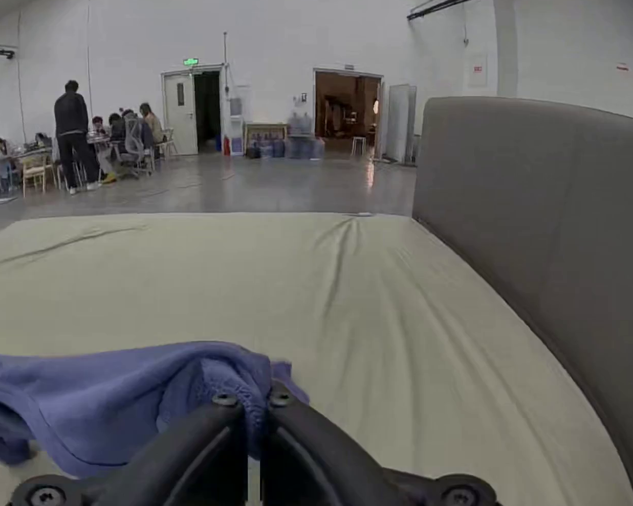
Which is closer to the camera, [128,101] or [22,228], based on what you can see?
[22,228]

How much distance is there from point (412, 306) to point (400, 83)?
713.5 cm

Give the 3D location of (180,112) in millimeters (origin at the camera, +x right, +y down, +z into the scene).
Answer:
(-2950, -3278, 5623)

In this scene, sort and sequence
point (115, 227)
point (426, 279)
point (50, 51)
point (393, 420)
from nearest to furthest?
point (393, 420), point (426, 279), point (115, 227), point (50, 51)

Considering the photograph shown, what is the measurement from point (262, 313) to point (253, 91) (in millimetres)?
6409

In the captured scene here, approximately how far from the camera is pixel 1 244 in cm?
68.4

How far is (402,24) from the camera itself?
5.453 meters

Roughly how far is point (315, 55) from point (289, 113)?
4.961 feet

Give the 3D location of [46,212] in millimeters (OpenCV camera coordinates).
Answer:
(-3222, -518, 2443)

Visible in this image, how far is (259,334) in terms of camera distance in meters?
0.518

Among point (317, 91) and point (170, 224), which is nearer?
point (170, 224)

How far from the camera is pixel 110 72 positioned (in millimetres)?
4648

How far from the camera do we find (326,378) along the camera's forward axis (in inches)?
17.36

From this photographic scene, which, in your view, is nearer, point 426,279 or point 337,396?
point 337,396

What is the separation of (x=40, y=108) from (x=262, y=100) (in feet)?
19.208

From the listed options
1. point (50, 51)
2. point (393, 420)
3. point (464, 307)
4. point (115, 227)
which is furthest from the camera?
point (50, 51)

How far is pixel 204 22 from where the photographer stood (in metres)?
4.701

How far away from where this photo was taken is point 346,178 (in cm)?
453.3

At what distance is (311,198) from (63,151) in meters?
3.730

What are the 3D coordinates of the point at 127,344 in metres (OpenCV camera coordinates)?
(-0.336, 0.172, 0.433)

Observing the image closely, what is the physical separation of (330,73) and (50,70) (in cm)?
696.8

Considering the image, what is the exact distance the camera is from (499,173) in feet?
2.263

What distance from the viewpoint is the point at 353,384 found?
1.432ft
